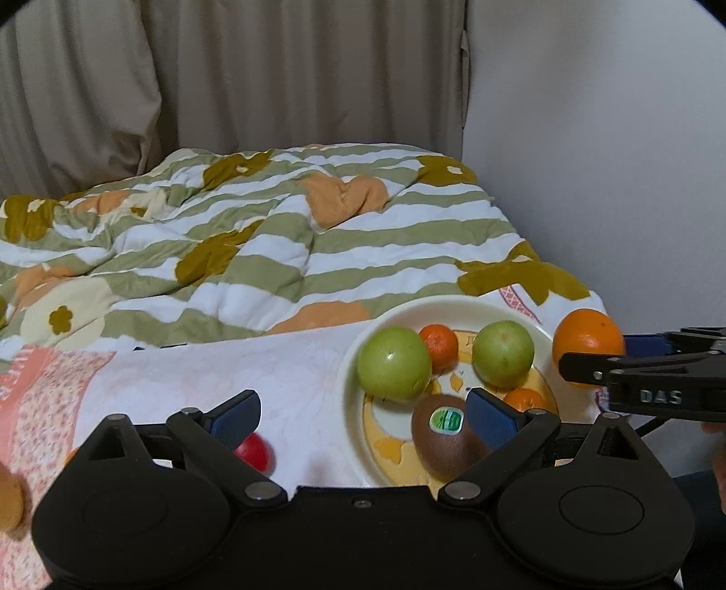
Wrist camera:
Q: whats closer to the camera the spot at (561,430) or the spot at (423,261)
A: spot at (561,430)
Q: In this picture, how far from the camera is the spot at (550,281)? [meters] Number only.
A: 0.480
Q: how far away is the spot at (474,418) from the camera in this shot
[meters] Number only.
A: 0.131
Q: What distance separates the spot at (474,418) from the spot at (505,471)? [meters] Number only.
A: 0.065
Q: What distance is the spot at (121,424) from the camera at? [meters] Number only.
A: 0.079
